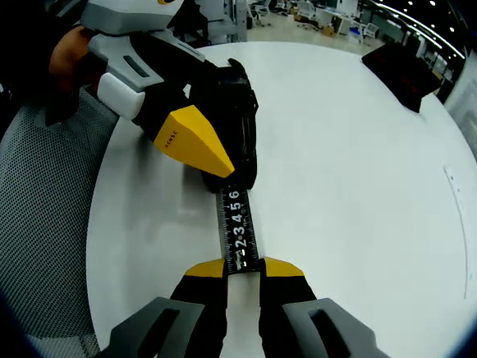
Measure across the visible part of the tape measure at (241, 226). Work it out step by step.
Real span ≈ 2.3 cm
Opposite edges: (220, 230), (253, 225)
Span in the image = √((253 − 220)² + (230 − 225)²) = 33 px
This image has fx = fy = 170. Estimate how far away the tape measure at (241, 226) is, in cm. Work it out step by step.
Depth = focal length × real span ÷ span in the image = 170 × 2.3 ÷ 33 = 11.8 cm
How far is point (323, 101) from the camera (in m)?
0.225
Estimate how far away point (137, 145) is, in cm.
19.5
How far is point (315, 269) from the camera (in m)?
0.119
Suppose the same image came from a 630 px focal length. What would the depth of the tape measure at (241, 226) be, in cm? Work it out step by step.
Depth = focal length × real span ÷ span in the image = 630 × 2.3 ÷ 33 = 43.9 cm
